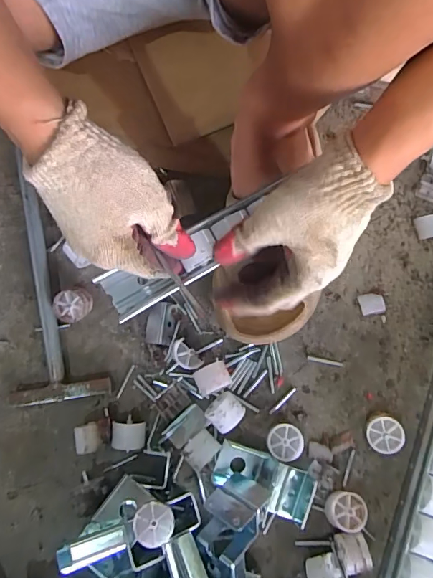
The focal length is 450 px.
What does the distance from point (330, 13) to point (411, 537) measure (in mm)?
428

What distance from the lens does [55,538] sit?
0.45 meters

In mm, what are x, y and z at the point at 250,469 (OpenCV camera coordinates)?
(35, 183, 452)

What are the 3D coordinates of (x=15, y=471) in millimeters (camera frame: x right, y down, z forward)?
(-206, 187, 457)

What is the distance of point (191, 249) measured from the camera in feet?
1.16

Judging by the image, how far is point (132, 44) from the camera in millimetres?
507

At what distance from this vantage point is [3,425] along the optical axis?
464 millimetres

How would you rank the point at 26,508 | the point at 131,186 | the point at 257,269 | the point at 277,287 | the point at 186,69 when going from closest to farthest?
the point at 131,186 < the point at 277,287 < the point at 257,269 < the point at 26,508 < the point at 186,69

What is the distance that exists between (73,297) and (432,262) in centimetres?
39.2

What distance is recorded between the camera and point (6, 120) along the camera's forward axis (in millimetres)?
273

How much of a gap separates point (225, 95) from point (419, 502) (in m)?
0.47

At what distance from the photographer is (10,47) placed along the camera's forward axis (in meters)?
0.26

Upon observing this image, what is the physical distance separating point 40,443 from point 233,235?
11.96 inches

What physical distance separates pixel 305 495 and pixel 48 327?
11.96 inches

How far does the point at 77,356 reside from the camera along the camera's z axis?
47.6cm

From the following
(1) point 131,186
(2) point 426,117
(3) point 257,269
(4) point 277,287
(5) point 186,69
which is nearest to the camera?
(2) point 426,117

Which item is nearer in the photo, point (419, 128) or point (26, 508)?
point (419, 128)

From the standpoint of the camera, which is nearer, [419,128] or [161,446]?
[419,128]

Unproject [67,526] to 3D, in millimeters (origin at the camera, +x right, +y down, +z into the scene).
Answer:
(-151, 240, 449)

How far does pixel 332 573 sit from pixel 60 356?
0.33 metres

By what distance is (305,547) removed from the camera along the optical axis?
43.4 centimetres

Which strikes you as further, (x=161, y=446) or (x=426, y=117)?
(x=161, y=446)

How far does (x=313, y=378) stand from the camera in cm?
47.1
